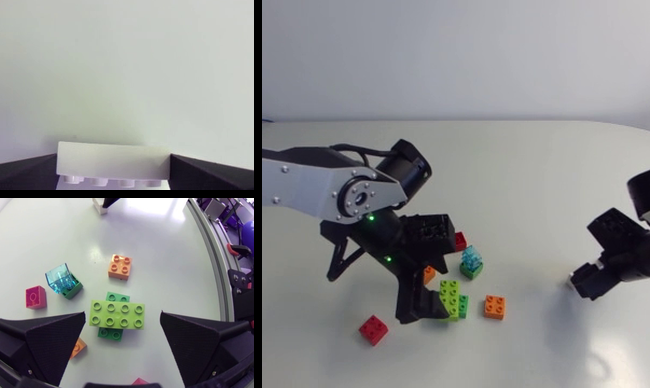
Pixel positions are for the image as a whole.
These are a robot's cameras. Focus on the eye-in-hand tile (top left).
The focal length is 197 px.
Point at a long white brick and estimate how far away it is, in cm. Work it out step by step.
Location: (112, 162)
Opposite edges: (112, 180), (114, 144)
Apparent size = √((114 - 112)² + (180 - 144)²) = 36 px
Real size ≈ 2.0 cm
Depth = focal length × real size / apparent size = 197 × 2.0 / 36 = 10.9 cm
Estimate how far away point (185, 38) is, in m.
0.17
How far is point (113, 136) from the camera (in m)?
0.14
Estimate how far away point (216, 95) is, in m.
0.16
